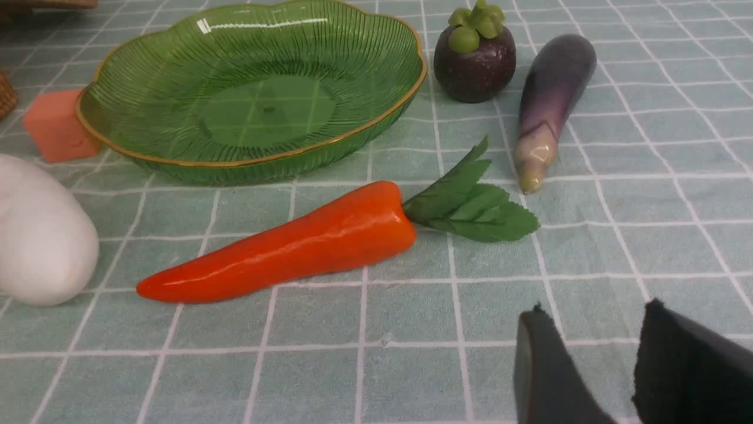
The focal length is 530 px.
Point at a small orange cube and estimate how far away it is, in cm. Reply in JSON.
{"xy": [55, 130], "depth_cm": 37.0}
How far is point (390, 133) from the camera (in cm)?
39.0
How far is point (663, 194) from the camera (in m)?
0.327
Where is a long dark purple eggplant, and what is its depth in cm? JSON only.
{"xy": [550, 89], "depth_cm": 36.4}
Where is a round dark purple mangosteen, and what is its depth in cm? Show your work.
Position in the image: (473, 58)
Edges: (433, 68), (513, 38)
Apparent size = sqrt((513 - 433)^2 + (68 - 38)^2) = 85 px
True size ≈ 6.3 cm
Depth = focal length * true size / apparent size = 530 * 6.3 / 85 = 39.3 cm
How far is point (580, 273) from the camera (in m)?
0.284
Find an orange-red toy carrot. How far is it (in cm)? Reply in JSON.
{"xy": [295, 247], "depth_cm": 27.2}
